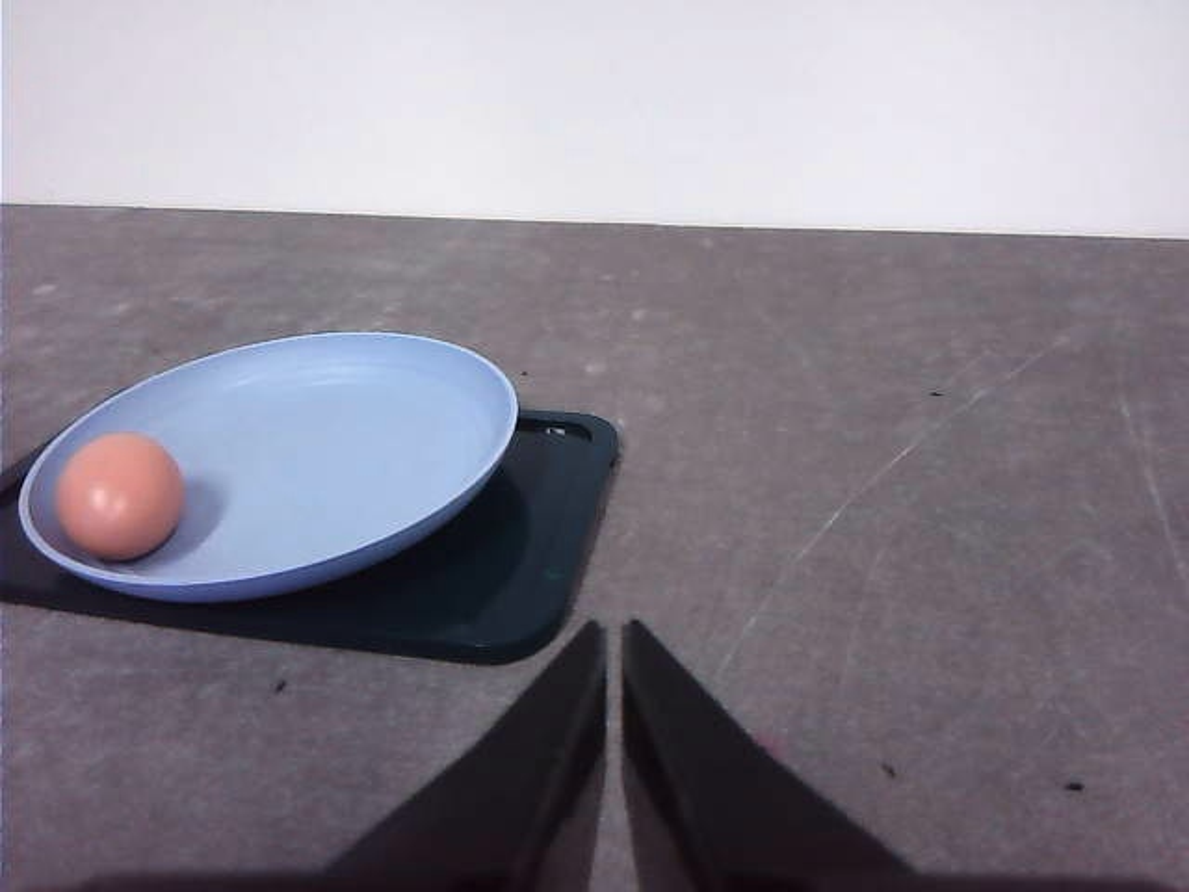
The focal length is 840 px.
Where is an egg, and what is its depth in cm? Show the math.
Pixel: (121, 491)
Endpoints: (119, 433), (119, 560)
Apparent size = 560 - 433 = 127 px
True size ≈ 5.1 cm
Depth = focal length × true size / apparent size = 840 × 5.1 / 127 = 33.7 cm
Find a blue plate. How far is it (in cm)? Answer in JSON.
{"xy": [327, 450], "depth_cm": 38.9}
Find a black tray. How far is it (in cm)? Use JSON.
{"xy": [480, 593], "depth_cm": 31.2}
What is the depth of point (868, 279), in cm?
60.0
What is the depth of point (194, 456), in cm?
38.7
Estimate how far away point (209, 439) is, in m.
0.398
